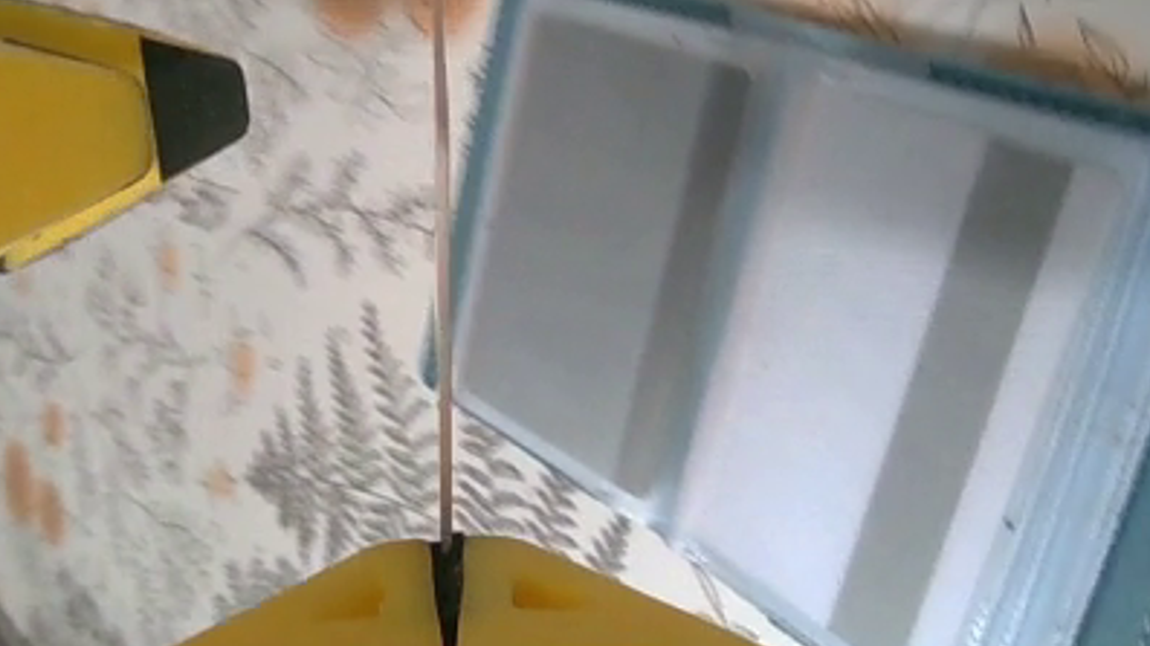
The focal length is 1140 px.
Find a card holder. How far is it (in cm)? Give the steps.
Position in the image: (760, 241)
Edges: (791, 630), (938, 61)
Apparent size = sqrt((938 - 791)^2 + (630 - 61)^2) = 588 px
Actual size: about 9.8 cm
Depth = focal length * actual size / apparent size = 1140 * 9.8 / 588 = 19.0 cm
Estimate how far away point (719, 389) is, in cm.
20.3
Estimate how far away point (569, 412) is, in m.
0.230
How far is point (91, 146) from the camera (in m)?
0.158
